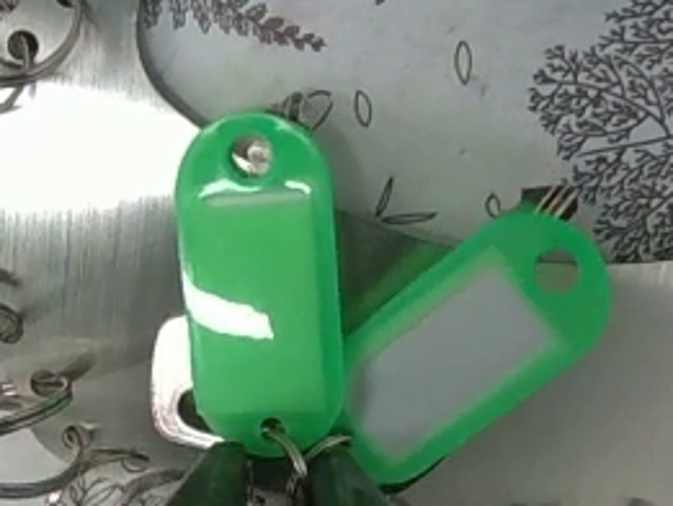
Could you estimate how far pixel [326, 401] is from the camera? Roughly is fine. Tell me briefly.

From the viewpoint of this photo, pixel [326, 401] is 140 mm away.

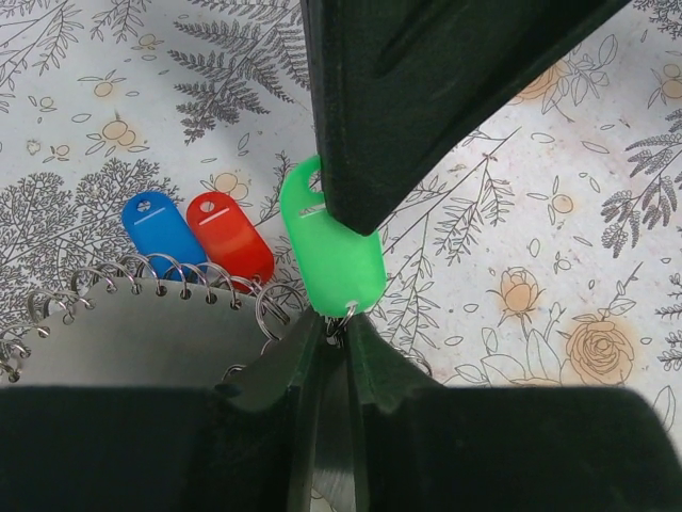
Could you estimate how far pixel [335, 194] is from the camera? Roughly is fine. Tell me briefly.

From the viewpoint of this photo, pixel [335, 194] is 93 mm away.

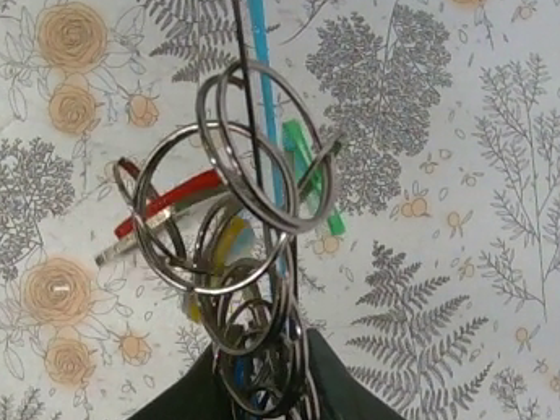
Could you estimate how far pixel [344, 352] is from the camera? Roughly is fine. Tell me briefly.

From the viewpoint of this photo, pixel [344, 352] is 391 mm away.

